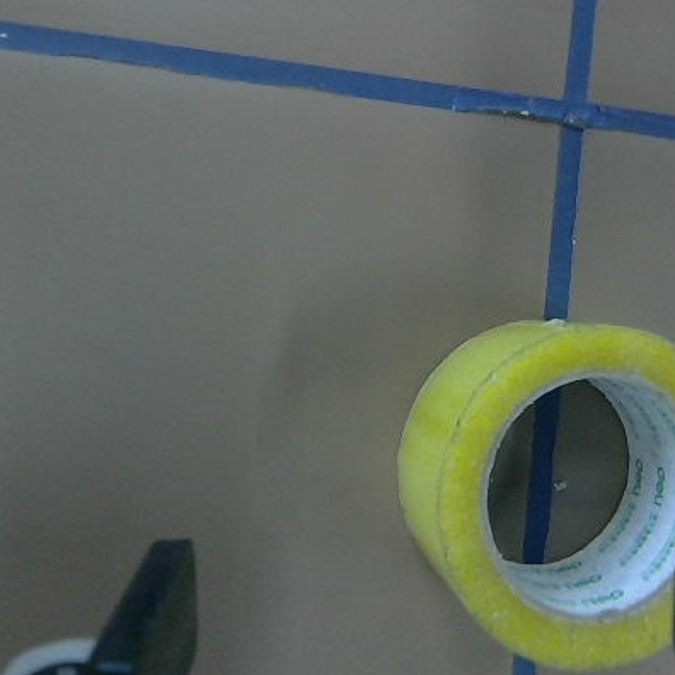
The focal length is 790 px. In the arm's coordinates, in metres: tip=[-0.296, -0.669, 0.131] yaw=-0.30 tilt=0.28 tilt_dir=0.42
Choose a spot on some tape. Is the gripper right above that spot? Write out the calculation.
Tape: at (595, 607)
Spot straight below the gripper: (329, 459)
Offset right in the image ~ 0.084 m
Offset up in the image ~ -0.047 m
Image right, in the arm's axes = (cos(yaw), sin(yaw)) = (cos(-0.30), sin(-0.30)) = (0.955, -0.296)
Image up, in the arm's axes = (-sin(yaw), cos(yaw)) = (0.296, 0.955)
Move = offset right * image right + offset up * image up = 0.084 * (0.955, -0.296) + (-0.047) * (0.296, 0.955) = (0.066, -0.070) m
Goal = tip + move = (-0.296, -0.669) + (0.066, -0.070) = (-0.230, -0.739) m
Length of the move = sqrt(0.066**2 + (-0.070)**2) = 0.096 m
Lined up (within 0.02 m)? 0.096 >= 0.02, so no
